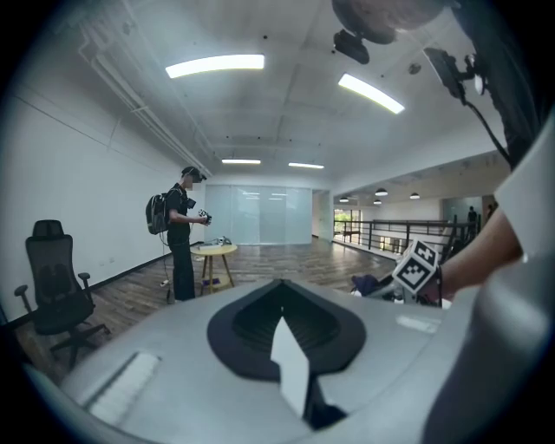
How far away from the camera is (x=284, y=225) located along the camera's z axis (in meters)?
4.53

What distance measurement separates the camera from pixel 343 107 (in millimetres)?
2082

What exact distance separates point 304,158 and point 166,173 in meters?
4.20

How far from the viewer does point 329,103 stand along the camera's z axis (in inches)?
81.65

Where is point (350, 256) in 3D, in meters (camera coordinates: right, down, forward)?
(1.898, 1.008, 3.056)

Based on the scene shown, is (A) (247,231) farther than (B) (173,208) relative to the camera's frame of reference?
Yes

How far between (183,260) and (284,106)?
10.512ft

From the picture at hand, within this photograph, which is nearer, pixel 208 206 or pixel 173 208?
pixel 173 208

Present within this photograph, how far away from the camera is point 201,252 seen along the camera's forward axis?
3.922 feet

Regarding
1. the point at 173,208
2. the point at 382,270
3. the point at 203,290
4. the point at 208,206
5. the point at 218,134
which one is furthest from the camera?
the point at 208,206

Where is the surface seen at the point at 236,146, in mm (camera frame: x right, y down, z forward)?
(-1209, -2082, 3506)

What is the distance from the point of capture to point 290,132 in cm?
316.2

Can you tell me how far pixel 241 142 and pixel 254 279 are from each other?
11.800ft

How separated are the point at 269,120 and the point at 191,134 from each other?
2037mm

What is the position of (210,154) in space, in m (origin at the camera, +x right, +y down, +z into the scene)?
(-2.141, -2.006, 3.696)

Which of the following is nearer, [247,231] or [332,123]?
[332,123]

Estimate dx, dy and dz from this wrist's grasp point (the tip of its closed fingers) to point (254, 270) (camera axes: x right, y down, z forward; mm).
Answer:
(-438, 944, 2241)

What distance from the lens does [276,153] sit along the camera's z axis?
4119mm

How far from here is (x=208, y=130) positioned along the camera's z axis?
2.90m

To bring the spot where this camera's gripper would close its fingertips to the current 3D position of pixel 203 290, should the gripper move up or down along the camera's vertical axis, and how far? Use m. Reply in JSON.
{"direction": "down", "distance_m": 0.957}

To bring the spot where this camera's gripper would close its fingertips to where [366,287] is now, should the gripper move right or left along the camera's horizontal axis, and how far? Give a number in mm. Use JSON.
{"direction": "right", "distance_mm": 226}

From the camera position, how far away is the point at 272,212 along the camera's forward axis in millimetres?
4469

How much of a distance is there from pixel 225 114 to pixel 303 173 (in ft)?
10.50

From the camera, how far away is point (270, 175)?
4488 millimetres

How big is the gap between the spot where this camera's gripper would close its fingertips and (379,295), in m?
0.30

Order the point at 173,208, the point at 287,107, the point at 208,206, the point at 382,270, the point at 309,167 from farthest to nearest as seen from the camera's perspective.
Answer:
the point at 309,167, the point at 208,206, the point at 287,107, the point at 382,270, the point at 173,208

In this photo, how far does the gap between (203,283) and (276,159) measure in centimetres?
434.1
